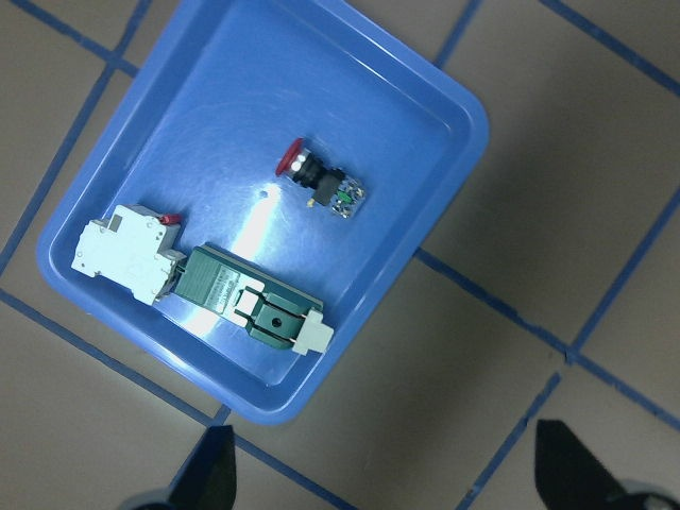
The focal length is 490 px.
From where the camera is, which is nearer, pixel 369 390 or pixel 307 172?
pixel 307 172

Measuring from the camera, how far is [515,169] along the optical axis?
428 millimetres

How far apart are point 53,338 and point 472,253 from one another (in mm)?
379

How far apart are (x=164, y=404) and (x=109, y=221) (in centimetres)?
17.3

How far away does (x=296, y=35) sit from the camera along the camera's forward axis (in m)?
0.41

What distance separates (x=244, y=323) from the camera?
0.40 meters

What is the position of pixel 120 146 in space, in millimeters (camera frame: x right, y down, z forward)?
(-177, -88, 392)

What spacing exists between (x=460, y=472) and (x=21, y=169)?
47.5 cm

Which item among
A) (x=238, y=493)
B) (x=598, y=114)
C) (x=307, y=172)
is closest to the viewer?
(x=307, y=172)

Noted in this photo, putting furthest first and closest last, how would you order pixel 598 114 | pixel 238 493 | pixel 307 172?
pixel 238 493 → pixel 598 114 → pixel 307 172

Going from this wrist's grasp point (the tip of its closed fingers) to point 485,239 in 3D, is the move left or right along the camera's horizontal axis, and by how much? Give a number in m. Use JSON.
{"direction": "right", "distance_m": 0.113}

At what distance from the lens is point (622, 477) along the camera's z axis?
469mm

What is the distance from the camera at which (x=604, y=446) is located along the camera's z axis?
1.521ft

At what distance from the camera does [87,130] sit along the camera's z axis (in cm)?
41.5

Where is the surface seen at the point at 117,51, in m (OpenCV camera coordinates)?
(-0.187, -0.170, 0.407)

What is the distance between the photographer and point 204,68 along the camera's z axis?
409 mm

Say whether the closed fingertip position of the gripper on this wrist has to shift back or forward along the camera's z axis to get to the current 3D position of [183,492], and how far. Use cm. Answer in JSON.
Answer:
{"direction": "back", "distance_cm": 4.9}

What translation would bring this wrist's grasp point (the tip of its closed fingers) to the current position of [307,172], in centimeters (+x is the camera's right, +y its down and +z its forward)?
(-4.1, -12.5, 23.4)

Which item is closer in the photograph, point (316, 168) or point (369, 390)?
point (316, 168)

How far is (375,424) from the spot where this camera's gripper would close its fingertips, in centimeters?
31.2

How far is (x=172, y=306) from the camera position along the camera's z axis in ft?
1.42

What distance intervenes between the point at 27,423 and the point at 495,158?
0.48 meters

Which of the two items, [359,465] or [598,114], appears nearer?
[598,114]

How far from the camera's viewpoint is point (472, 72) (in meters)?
0.42

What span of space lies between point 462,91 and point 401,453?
0.32 metres

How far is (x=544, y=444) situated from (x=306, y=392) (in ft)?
0.98

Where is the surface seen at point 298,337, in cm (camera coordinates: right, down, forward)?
(-3.7, 6.5, 40.1)
